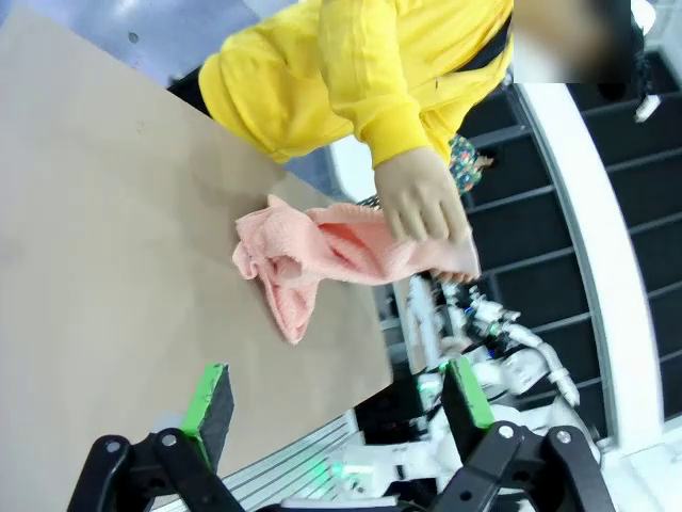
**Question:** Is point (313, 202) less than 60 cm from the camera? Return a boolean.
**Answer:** false

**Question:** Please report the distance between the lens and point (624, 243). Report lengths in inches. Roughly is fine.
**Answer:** 125

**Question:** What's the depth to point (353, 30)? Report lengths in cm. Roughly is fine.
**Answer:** 49

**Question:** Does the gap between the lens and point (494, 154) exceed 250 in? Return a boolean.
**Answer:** false

